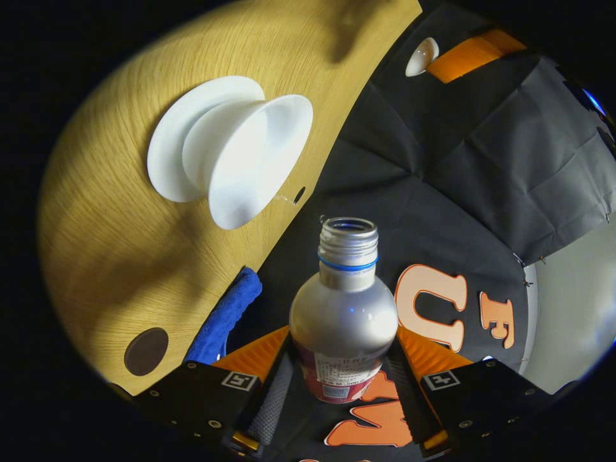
please estimate depth for the spot at pixel column 384, row 298
a: 85 millimeters
b: 131 millimeters
c: 306 millimeters
d: 200 millimeters
a
Give the 3D distance separating the spot at pixel column 401, row 135 and the spot at pixel column 248, row 244.
a: 718 millimeters
b: 2840 millimeters
c: 1428 millimeters
a
What is the distance between the spot at pixel column 466, row 144 and the spot at pixel column 450, row 355, measured point to point?
a: 912 millimeters
b: 307 millimeters
c: 178 millimeters
d: 529 millimeters
a
Is the separation between the spot at pixel column 238, row 342 and the camera under 240 millimeters?
a: No
b: Yes
a
camera to the spot at pixel column 377, row 332 distance pls
a: 40 millimeters
b: 10 millimeters
c: 79 millimeters
d: 21 millimeters
c
